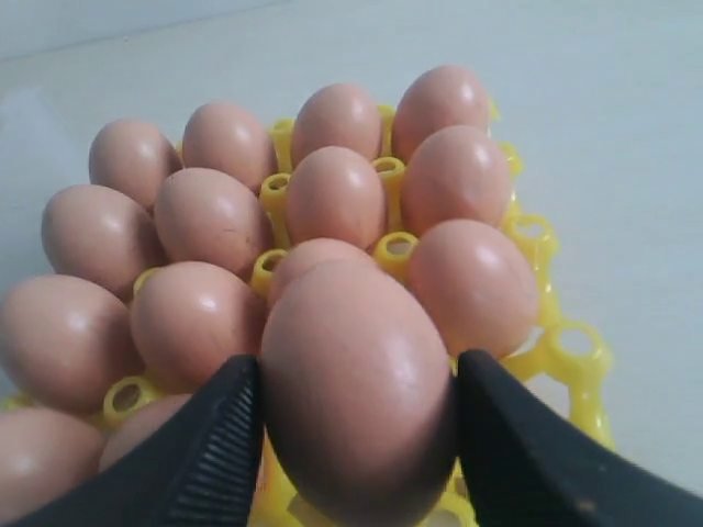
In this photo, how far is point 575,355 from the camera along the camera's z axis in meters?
0.166

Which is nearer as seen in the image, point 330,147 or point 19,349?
point 19,349

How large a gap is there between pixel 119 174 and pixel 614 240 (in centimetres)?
22.7

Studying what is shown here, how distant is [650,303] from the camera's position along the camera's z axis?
226 mm

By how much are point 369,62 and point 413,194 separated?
21.5 centimetres

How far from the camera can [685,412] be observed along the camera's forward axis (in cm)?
19.4

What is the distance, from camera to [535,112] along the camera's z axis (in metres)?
0.324

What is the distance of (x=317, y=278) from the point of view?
0.115 metres

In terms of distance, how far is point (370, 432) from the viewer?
95 mm

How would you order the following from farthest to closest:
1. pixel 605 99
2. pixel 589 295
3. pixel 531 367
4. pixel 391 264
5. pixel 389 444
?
pixel 605 99 → pixel 589 295 → pixel 391 264 → pixel 531 367 → pixel 389 444

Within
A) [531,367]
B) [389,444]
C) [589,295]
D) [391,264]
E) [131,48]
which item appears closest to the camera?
[389,444]

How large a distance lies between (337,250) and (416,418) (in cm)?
8.3

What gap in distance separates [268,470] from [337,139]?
0.135 meters

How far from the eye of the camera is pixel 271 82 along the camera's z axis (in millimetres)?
396

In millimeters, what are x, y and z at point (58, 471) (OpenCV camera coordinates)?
(-80, 63, 150)

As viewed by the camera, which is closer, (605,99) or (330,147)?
(330,147)

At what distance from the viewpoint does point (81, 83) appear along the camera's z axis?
1.436ft

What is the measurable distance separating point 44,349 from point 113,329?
0.021m

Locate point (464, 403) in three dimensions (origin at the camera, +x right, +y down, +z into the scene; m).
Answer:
(0.023, 0.032, 0.109)

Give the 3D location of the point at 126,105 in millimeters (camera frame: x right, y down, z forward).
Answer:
(-165, -101, 404)

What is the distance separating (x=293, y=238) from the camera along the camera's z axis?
21.5 centimetres

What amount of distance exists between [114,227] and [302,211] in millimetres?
75

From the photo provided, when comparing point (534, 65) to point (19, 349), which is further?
point (534, 65)
